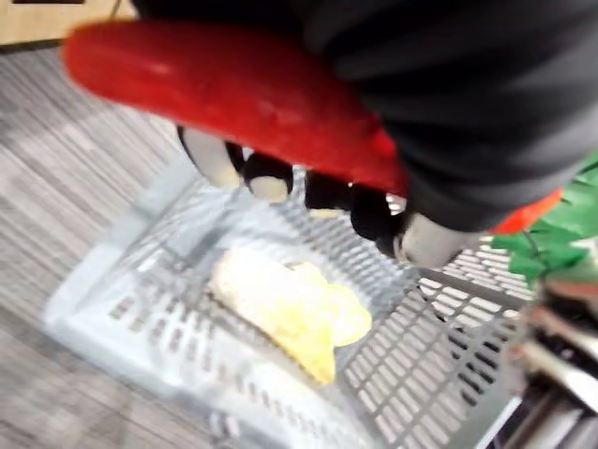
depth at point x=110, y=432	43.2 cm
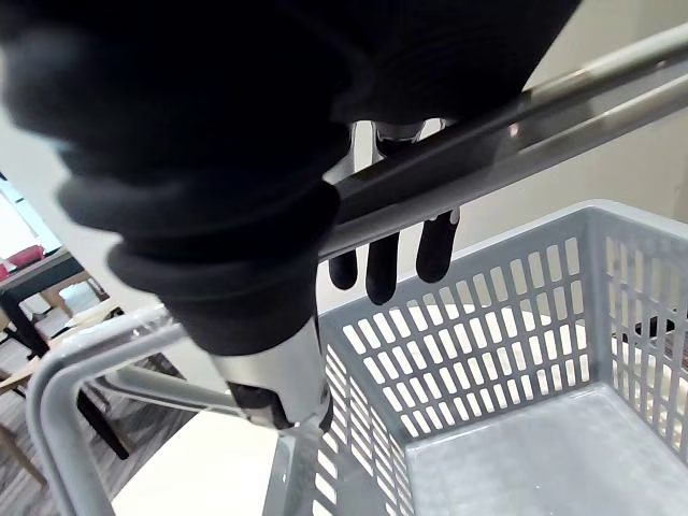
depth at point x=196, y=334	7.1 cm
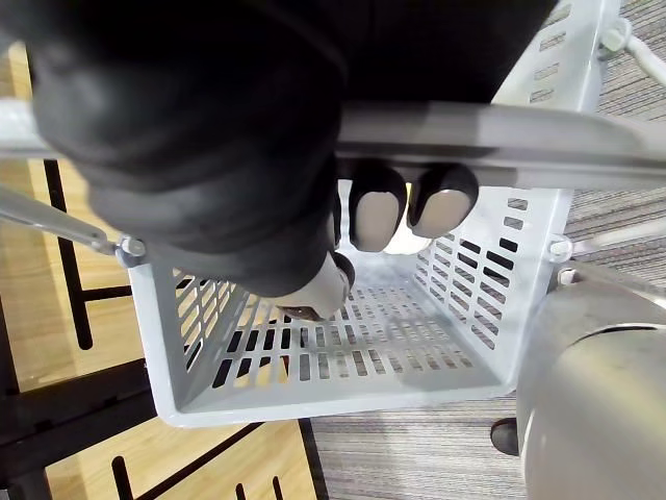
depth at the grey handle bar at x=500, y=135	7.7 cm
